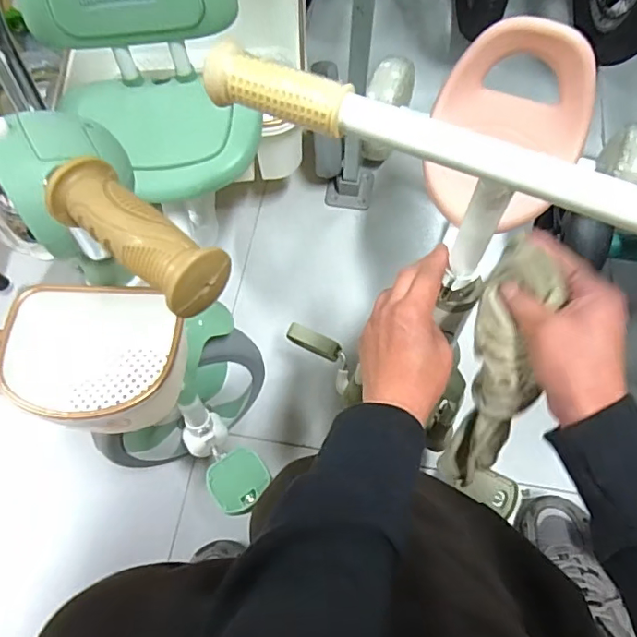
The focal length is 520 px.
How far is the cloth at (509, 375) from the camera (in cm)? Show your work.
Edge pixels: (527, 236), (459, 486)
Real size ≈ 20.5 cm
Size in the image = √((527 − 459)² + (486 − 236)²) = 259 px
Depth = focal length × real size ÷ size in the image = 520 × 20.5 ÷ 259 = 41.2 cm
